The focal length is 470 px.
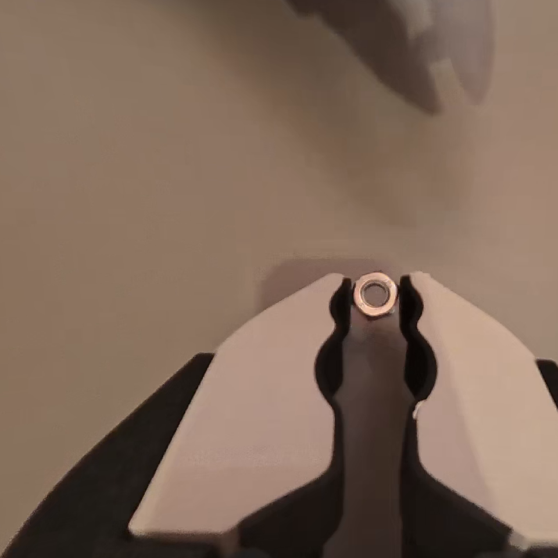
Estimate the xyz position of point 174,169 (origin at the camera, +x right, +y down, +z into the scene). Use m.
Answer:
(-0.036, -0.041, 0.197)

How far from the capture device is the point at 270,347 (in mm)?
97

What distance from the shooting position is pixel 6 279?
0.19 metres

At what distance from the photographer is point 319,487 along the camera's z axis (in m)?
0.07

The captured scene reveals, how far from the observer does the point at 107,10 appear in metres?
0.23

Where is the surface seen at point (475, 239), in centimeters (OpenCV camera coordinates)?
(7.4, -1.5, 16.5)

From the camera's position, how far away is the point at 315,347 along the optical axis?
96 millimetres

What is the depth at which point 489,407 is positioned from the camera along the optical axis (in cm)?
7.5

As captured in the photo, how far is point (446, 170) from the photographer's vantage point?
17.5cm

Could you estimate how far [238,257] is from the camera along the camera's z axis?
18.1 centimetres

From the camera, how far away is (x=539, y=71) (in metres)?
0.18
